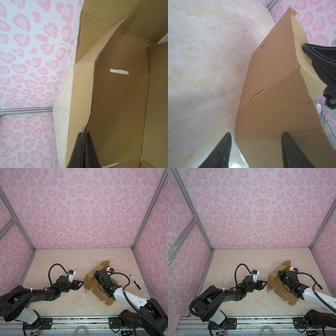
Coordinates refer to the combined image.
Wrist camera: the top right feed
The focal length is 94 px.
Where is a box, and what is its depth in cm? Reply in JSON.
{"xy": [270, 87], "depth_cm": 12.7}
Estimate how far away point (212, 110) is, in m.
0.17
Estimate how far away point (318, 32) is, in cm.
53.7
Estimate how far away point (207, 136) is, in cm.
14.8
